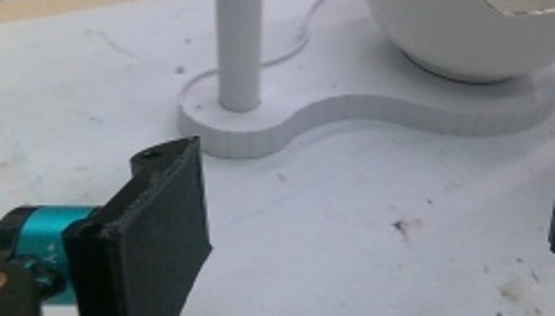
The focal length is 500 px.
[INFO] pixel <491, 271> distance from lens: 19.3 cm.
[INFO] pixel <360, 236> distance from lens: 20.3 cm.
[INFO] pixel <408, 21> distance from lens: 24.7 cm.
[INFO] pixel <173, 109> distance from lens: 26.1 cm.
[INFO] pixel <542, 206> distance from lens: 22.2 cm.
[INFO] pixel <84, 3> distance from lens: 34.9 cm.
